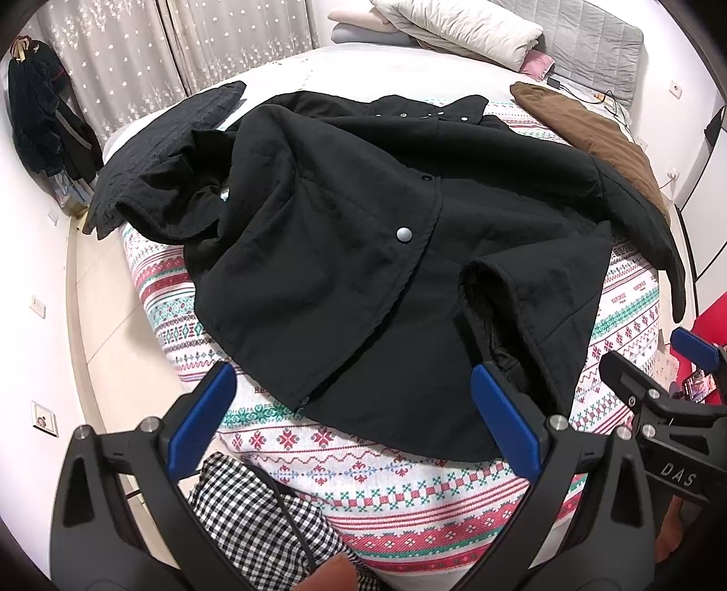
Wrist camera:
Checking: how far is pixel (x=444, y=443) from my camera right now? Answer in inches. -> 7.4
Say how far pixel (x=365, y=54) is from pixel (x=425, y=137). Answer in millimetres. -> 1182
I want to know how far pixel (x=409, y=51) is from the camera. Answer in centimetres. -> 104.9
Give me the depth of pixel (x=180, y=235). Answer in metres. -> 0.271
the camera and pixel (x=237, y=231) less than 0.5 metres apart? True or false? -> True.
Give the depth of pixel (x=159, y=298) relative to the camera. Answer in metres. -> 0.289
